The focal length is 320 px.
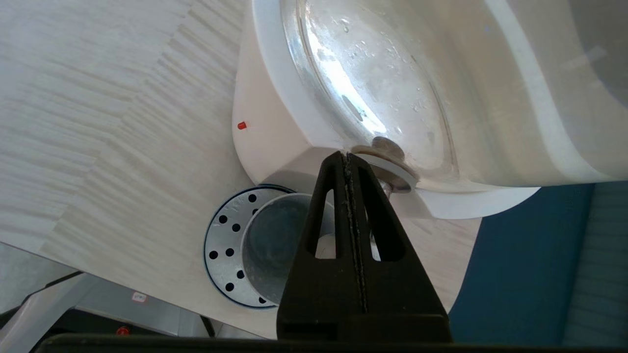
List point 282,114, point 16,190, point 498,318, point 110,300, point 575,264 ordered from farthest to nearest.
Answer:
point 575,264, point 498,318, point 110,300, point 16,190, point 282,114

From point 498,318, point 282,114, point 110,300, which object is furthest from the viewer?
point 498,318

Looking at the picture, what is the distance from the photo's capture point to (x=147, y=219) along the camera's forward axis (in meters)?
0.331

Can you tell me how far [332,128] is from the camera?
0.445ft

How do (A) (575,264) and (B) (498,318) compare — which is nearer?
(B) (498,318)

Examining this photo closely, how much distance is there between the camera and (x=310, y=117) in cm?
13.4

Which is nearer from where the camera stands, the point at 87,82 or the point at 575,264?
the point at 87,82

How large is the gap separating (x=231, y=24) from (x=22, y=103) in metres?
0.229

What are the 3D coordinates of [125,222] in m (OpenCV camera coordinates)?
(-0.194, 0.047, 0.324)

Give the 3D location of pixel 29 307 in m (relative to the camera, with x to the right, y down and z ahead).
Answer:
(-0.635, 0.293, 0.706)

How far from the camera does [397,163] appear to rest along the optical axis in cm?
13.1

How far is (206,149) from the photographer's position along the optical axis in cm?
35.4

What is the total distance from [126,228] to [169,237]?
0.042 metres

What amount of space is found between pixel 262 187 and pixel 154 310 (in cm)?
62.8

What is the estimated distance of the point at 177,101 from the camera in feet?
1.152

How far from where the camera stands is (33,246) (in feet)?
0.987

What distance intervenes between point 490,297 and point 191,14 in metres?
0.896

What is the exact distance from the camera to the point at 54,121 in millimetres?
316

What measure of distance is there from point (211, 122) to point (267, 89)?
0.235 m

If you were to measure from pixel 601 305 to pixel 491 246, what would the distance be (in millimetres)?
326

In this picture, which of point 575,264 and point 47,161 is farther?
point 575,264

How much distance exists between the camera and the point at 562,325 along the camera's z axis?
0.864 meters

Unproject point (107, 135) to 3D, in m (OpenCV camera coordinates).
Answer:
(-0.215, -0.044, 0.328)
